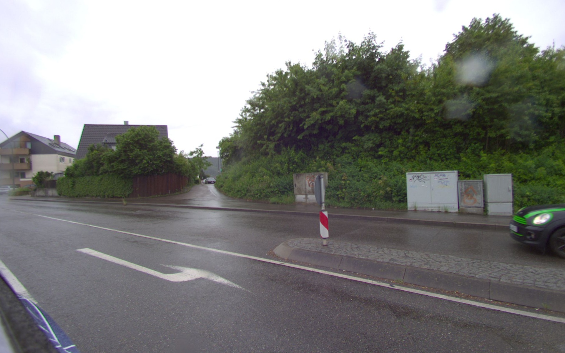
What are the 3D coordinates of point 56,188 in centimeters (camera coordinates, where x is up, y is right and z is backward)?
(-130, -2265, -3003)

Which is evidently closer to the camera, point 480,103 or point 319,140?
point 480,103

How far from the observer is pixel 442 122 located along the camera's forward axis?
47.5 feet

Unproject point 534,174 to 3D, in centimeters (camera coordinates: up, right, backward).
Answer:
(4, 1030, -1181)

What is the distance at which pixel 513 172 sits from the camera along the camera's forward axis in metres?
12.4

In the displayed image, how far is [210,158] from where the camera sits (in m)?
47.5

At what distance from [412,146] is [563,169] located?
5800mm

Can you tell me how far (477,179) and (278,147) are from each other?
542 inches

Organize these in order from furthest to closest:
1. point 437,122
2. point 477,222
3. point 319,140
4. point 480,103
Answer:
point 319,140 > point 437,122 > point 480,103 > point 477,222

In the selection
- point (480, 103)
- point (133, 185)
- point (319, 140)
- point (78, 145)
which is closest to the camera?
point (480, 103)

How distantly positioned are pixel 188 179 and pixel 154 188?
39.7 ft

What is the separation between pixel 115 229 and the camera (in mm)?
9323

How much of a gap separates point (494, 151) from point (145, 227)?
50.8 ft

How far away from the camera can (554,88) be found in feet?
45.0

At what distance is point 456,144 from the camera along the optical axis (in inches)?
562

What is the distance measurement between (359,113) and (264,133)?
6734 mm

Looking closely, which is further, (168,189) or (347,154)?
(168,189)

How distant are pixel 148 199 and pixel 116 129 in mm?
22444

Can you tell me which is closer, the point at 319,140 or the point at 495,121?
the point at 495,121

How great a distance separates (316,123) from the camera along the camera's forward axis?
54.6 ft

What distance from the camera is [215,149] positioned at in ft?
94.5

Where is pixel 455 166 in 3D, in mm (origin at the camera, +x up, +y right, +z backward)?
(425, 8328, -13743)

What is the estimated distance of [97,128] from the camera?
1533 inches
